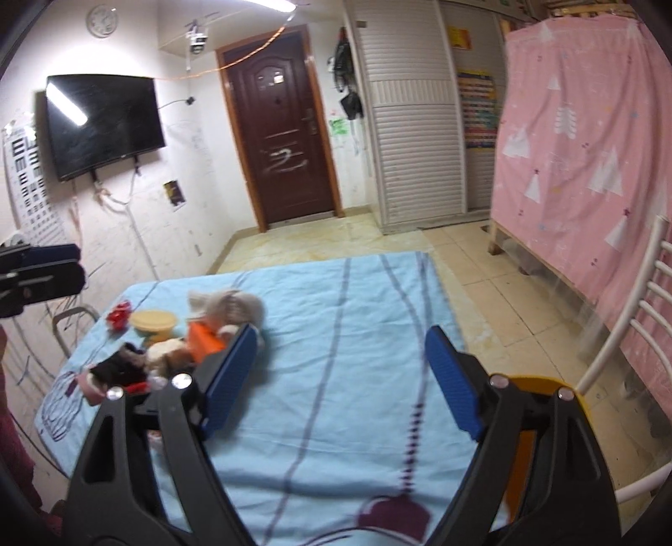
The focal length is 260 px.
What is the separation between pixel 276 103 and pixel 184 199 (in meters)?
1.248

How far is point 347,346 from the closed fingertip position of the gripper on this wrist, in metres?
0.106

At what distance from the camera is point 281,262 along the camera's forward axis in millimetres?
1993

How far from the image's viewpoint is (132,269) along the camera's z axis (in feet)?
3.526

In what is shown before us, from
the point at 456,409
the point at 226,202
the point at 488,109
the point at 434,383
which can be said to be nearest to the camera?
the point at 456,409

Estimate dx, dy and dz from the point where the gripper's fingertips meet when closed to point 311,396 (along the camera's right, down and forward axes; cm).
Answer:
(-2.4, 6.8, 5.7)

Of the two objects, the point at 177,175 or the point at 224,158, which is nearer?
the point at 177,175

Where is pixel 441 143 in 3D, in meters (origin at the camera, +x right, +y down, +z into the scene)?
(0.773, -0.926, 1.712)

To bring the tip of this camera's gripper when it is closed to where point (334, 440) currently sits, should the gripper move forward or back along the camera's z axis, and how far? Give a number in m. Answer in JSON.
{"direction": "forward", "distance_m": 0.021}

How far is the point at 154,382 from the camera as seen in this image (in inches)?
5.84

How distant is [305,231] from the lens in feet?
8.022

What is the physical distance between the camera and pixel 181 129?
1632 mm

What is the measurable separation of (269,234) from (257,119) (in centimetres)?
117.3

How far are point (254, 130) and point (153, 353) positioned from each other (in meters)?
2.493

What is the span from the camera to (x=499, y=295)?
1242 mm

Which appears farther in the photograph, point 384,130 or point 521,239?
point 384,130

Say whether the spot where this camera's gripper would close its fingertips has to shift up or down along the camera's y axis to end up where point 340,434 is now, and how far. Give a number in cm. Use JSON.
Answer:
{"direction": "down", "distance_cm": 8.2}

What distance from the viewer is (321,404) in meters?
0.179

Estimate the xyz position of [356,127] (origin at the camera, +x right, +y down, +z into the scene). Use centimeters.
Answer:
(13.4, -113.8, 192.2)

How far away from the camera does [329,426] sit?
16.1cm

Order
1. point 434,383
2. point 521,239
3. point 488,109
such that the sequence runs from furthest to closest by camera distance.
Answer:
point 488,109, point 521,239, point 434,383

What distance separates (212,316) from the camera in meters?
0.231

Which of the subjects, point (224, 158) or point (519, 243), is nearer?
point (519, 243)

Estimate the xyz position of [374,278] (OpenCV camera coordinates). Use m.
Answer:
(0.041, 0.016, 0.305)

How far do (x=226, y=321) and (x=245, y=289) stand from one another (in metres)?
0.112

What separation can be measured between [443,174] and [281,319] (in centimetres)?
195.7

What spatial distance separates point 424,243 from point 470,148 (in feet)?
2.970
